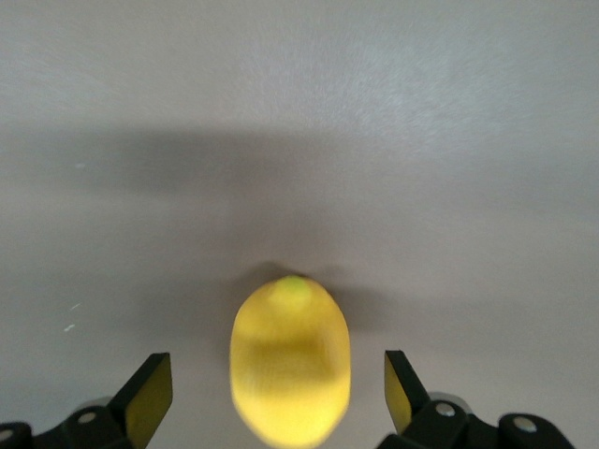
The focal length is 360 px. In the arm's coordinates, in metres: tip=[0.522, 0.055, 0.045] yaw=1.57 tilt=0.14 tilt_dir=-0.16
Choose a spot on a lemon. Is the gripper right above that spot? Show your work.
Lemon: pixel (289, 361)
Where the gripper would land: (278, 357)
Gap right in the image: about 0.005 m
Gap up in the image: about -0.001 m
Image right, in the arm's axes = (cos(yaw), sin(yaw)) = (cos(1.57), sin(1.57)) = (0.001, 1.000)
Image up, in the arm's axes = (-sin(yaw), cos(yaw)) = (-1.000, 0.001)
Move = gap right * image right + gap up * image up = 0.005 * (0.001, 1.000) + (-0.001) * (-1.000, 0.001) = (0.001, 0.005) m
Target = tip + move = (0.522, 0.055) + (0.001, 0.005) = (0.523, 0.060) m
Length of the move = sqrt(0.001^2 + 0.005^2) = 0.005 m
Lined up (within 0.02 m)? 0.005 < 0.02, so yes
